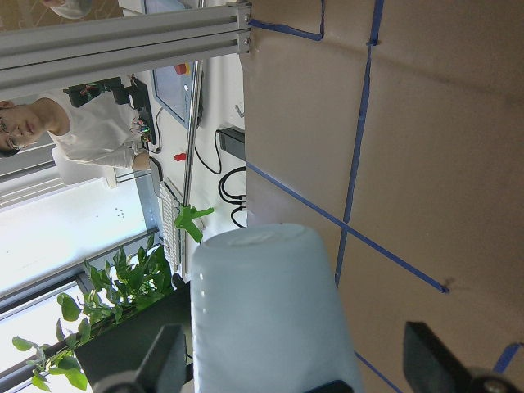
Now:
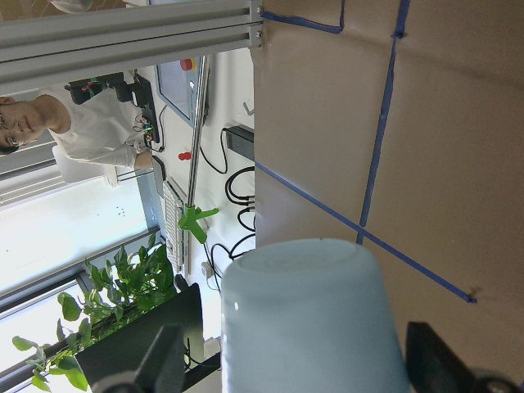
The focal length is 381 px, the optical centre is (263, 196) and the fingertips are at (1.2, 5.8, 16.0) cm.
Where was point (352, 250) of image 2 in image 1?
[300, 230]
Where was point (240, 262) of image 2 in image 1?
[207, 242]
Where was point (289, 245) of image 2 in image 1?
[252, 232]
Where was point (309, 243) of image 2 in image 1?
[269, 227]
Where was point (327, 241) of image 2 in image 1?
[285, 225]
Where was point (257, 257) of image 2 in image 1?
[222, 238]
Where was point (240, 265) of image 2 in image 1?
[206, 245]
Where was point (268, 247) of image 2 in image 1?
[234, 234]
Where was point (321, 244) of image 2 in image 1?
[279, 227]
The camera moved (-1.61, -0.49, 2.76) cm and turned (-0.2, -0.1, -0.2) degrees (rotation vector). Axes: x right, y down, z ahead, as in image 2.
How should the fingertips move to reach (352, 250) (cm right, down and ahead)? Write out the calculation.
Same point in image 1: (300, 230)
Lens distortion: small
Without the rotation = (300, 230) rotated by (0.2, 0.1, 0.2) degrees = (301, 229)
Shift in x = 301 - 352 = -51 px
Pixels from centre = 301 - 263 = 38 px
Depth = (focal length * move right - pixels from centre * move ahead) / shift = (381 * (-1.61) - 38 * 2.76) / (-51) = (-613.41 - 104.88) / (-51) = -718.29 / (-51) = 14.1 cm
Right of the camera = (x - centre x) * depth / focal length = (352 - 263) * 14.1 / 381 = 3.3 cm
Down from the camera = (y - centre y) * depth / focal length = (250 - 196) * 14.1 / 381 = 2.0 cm
Offset = (right, down, depth) - fingertips = (3.3, 2.0, 14.1) - (1.2, 5.8, 16.0) = (2.1, -3.8, -1.9) cm
Is that point where the fingertips would close? no
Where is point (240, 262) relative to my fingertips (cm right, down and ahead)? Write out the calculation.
Same point in image 1: (207, 242)
Lens distortion: small
Without the rotation = (207, 242) rotated by (0.2, 0.1, 0.2) degrees = (208, 240)
Shift in x = 208 - 240 = -32 px
Pixels from centre = 208 - 263 = -55 px
Depth = (focal length * move right - pixels from centre * move ahead) / shift = (381 * (-1.61) - (-55) * 2.76) / (-32) = (-613.41 - (-151.8)) / (-32) = -461.61 / (-32) = 14.4 cm
Right of the camera = (x - centre x) * depth / focal length = (240 - 263) * 14.4 / 381 = -0.9 cm
Down from the camera = (y - centre y) * depth / focal length = (262 - 196) * 14.4 / 381 = 2.5 cm
Offset = (right, down, depth) - fingertips = (-0.9, 2.5, 14.4) - (1.2, 5.8, 16.0) = (-2.1, -3.3, -1.6) cm
Is that point where the fingertips would close? no
